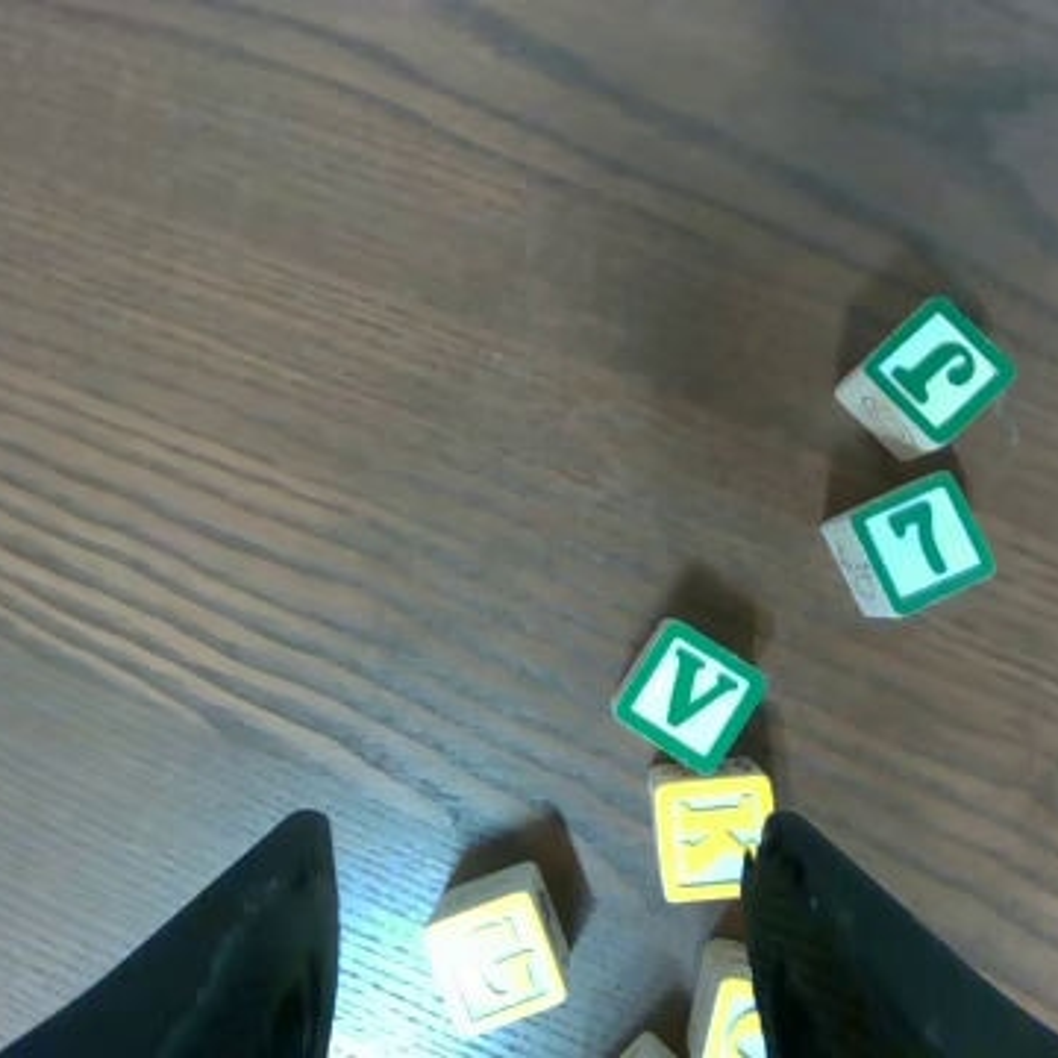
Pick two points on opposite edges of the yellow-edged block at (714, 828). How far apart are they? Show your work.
Real size: about 3.1 cm
Edges: (710, 776), (720, 896)
Size in pixels = sqrt((720 - 710)^2 + (896 - 776)^2) = 120 px
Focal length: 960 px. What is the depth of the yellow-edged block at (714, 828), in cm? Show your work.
Depth = focal length * real size / size in pixels = 960 * 3.1 / 120 = 24.8 cm
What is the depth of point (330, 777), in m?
0.282
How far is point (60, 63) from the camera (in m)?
0.307
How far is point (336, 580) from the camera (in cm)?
28.7
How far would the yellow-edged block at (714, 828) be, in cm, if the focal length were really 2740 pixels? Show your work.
Depth = focal length * real size / size in pixels = 2740 * 3.1 / 120 = 70.8 cm
